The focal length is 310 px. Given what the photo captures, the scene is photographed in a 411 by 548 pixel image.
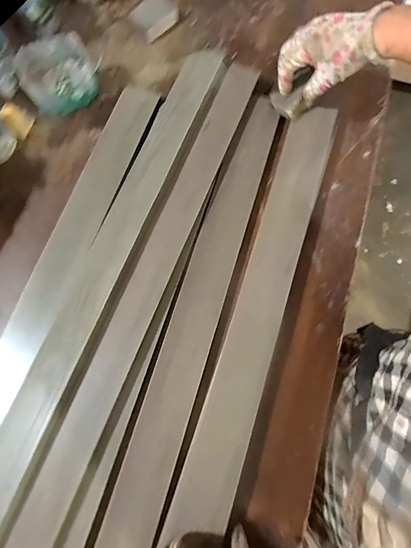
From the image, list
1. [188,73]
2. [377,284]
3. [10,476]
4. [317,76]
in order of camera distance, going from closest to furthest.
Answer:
[10,476], [317,76], [188,73], [377,284]

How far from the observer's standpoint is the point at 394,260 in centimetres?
124.4

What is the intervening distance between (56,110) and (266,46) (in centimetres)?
36.5

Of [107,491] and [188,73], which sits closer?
[107,491]

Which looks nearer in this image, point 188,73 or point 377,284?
point 188,73

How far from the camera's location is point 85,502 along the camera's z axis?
37.2cm

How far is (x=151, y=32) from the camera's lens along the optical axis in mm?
542

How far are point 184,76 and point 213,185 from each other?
170 mm

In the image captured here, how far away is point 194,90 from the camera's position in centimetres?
45.0

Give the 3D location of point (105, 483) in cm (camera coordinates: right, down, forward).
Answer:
(-12.1, 25.3, 38.0)

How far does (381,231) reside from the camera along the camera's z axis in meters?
1.275

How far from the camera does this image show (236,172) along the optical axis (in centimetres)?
46.4

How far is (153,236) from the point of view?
42.7 cm

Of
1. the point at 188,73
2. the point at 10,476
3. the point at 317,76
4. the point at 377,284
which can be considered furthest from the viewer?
the point at 377,284

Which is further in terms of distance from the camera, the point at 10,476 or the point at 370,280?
the point at 370,280

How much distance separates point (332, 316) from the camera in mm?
428

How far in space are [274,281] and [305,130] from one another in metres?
0.237

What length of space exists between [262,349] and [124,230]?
237 mm

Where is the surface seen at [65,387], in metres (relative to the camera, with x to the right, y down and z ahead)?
(-0.170, 0.138, 0.381)

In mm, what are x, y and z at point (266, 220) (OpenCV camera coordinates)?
(84, -75, 437)

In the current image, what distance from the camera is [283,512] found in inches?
14.89

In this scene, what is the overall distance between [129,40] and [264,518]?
737 mm

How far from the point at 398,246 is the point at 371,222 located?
139 mm
